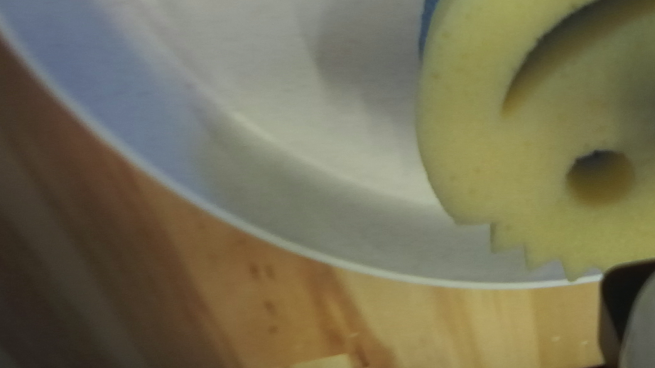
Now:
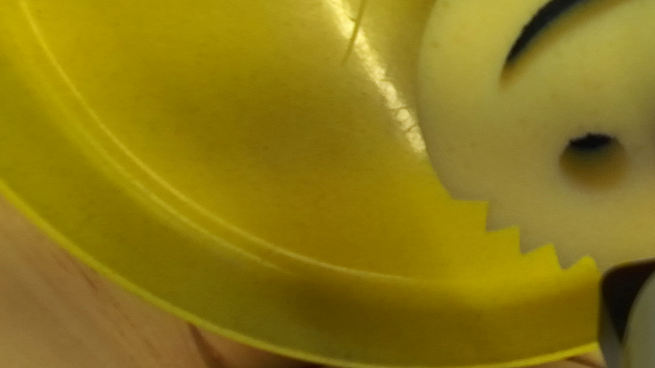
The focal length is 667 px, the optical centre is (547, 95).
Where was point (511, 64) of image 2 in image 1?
moved
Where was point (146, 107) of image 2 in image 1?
out of view
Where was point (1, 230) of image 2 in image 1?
out of view
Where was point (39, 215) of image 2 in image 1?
out of view
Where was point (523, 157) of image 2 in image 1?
moved
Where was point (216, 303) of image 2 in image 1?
out of view
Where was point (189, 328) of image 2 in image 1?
out of view
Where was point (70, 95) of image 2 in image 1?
out of view
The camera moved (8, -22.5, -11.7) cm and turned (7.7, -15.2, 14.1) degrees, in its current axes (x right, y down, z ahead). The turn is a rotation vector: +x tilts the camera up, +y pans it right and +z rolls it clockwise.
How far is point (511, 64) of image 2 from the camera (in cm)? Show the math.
Same point in image 1: it moved, so can't triangulate
Estimated depth ≈ 15.0 cm
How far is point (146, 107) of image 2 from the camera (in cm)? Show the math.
Same point in image 1: out of view, so can't triangulate
Estimated depth ≈ 18.3 cm
